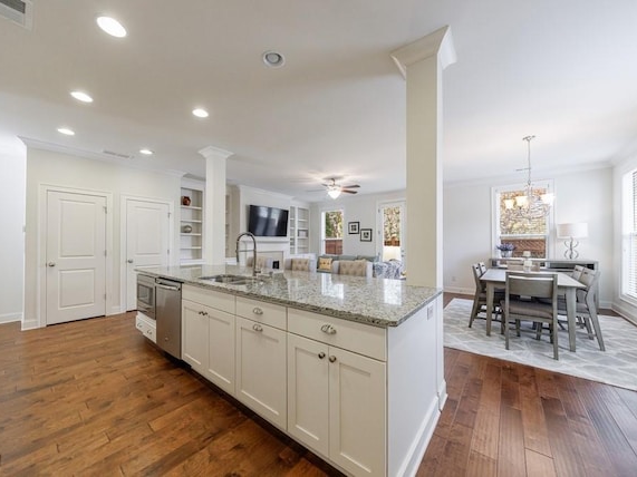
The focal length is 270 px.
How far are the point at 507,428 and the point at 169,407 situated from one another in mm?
2374

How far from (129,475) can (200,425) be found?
1.48 feet

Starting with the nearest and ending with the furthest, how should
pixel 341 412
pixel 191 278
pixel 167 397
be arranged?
pixel 341 412 → pixel 167 397 → pixel 191 278

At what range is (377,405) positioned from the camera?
4.02 ft

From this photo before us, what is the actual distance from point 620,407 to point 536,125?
2987 mm

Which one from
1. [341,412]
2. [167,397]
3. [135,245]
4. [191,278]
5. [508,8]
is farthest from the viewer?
[135,245]

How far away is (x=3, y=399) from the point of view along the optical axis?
2014 mm

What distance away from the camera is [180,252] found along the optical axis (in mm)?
5592

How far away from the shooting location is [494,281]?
3375mm

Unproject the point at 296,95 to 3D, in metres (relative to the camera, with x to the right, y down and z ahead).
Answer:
(-0.22, -1.37, 2.58)

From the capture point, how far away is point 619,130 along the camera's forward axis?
3.70 m

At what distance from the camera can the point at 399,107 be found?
2.86 metres

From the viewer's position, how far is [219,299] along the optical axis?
2088 millimetres

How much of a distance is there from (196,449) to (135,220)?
4362 mm

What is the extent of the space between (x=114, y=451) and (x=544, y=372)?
11.4 ft

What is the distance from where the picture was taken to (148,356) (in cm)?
286

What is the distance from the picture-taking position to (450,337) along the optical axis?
3567 millimetres

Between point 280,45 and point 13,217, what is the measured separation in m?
5.01

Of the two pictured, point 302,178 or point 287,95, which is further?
point 302,178

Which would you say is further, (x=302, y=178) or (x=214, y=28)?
(x=302, y=178)

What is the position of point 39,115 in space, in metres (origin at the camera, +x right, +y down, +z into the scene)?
(-3.09, -1.36, 2.88)

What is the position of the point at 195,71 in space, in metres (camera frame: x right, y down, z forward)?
(-1.02, -1.38, 2.21)

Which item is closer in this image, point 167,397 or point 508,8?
point 508,8
